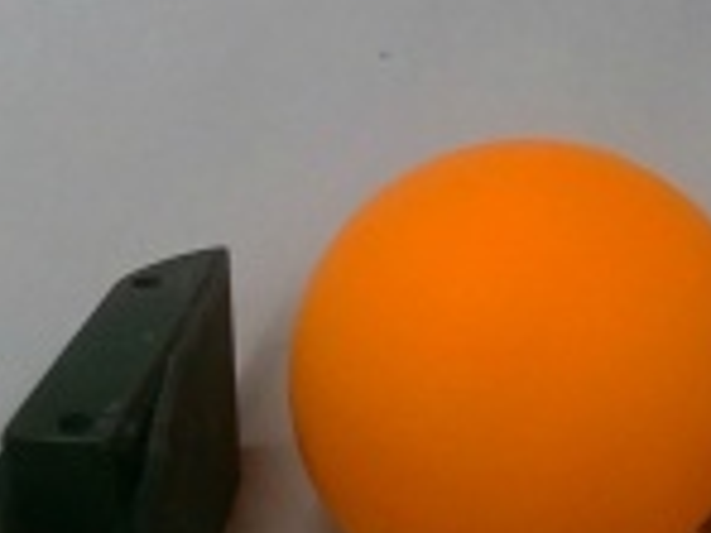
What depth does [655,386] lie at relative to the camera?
7.2 centimetres

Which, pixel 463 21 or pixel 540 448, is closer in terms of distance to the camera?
pixel 540 448

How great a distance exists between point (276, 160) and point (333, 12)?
0.025 metres

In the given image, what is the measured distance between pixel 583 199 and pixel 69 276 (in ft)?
0.211

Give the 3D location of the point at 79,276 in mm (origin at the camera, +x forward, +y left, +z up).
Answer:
(120, 31, -1)

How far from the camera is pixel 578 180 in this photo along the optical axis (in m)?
0.081

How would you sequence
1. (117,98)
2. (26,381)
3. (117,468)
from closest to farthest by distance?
(117,468)
(26,381)
(117,98)

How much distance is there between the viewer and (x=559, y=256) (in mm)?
75

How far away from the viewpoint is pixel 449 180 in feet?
0.272

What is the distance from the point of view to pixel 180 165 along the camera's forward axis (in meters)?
0.127

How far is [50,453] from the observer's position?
0.211ft

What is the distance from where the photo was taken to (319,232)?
4.78 inches

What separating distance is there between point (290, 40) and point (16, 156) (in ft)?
0.122

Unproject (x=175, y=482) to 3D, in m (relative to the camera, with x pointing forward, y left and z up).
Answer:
(0.073, 0.013, -0.015)

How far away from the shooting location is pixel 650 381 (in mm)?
72

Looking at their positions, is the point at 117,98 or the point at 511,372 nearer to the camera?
the point at 511,372

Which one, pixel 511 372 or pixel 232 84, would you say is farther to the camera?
pixel 232 84

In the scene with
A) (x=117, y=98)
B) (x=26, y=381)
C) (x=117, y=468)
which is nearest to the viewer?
(x=117, y=468)

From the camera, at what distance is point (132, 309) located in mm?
83

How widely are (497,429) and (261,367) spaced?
0.045m

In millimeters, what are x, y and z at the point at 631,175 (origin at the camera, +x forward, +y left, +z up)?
(83, -22, 7)

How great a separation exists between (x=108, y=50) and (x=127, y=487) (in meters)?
0.085

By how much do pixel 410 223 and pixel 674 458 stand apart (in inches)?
1.02
